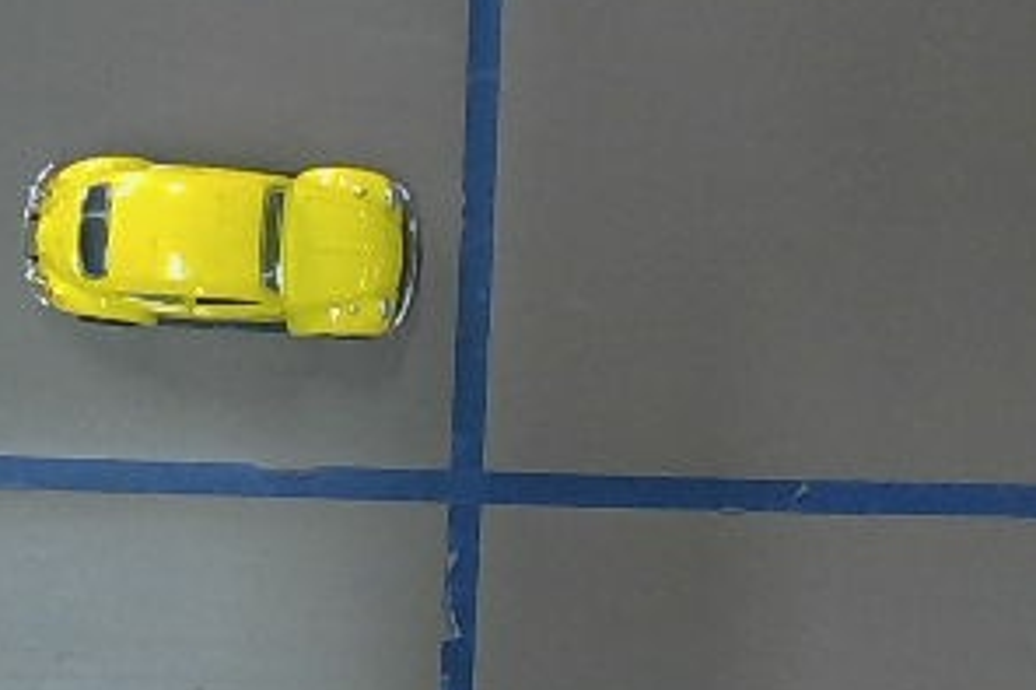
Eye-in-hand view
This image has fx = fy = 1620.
the yellow beetle car at (138,243) - width (metres) = 0.043
the yellow beetle car at (138,243) longest dimension (metres) = 0.114
depth to the yellow beetle car at (138,243) (metres) = 0.445
